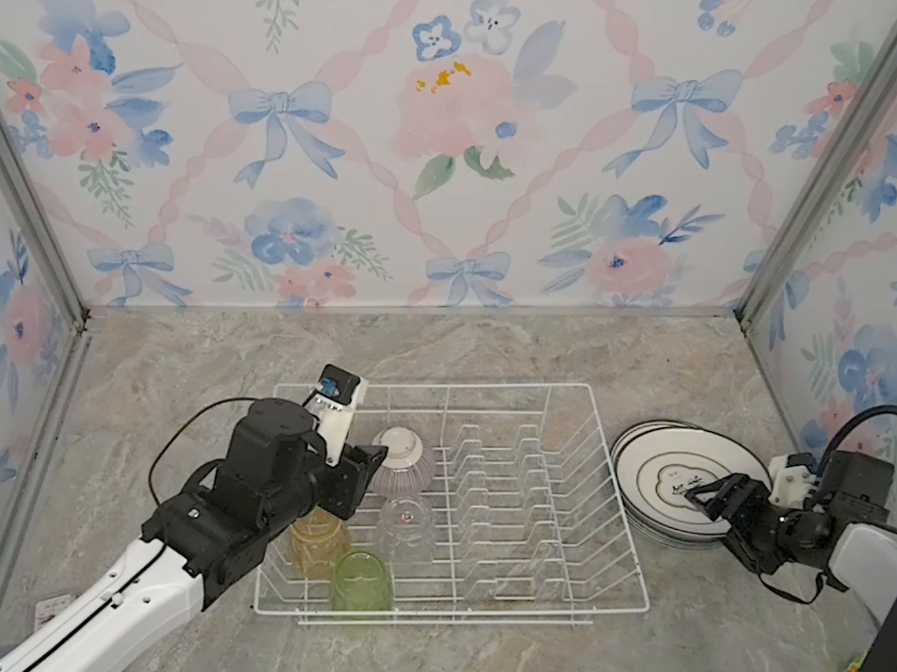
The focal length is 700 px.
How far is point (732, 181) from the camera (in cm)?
106.5
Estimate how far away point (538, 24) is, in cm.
90.3
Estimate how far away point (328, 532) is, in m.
0.846
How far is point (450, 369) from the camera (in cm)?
115.4
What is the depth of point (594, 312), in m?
1.252
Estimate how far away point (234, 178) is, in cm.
106.3
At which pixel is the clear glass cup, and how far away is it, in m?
(406, 524), 0.854 m
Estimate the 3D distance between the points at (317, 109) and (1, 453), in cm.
67.9
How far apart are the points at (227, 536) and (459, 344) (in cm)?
70.7
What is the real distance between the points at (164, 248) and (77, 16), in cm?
37.0
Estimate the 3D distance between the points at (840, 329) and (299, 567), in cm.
85.5
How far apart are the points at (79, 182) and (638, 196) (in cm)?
85.6
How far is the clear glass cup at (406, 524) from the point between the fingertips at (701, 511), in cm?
39.6
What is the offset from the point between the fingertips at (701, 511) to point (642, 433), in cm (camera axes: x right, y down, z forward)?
-3.7, -9.5, 10.5
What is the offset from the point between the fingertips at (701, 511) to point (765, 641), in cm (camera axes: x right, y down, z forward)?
5.8, 15.3, -4.6
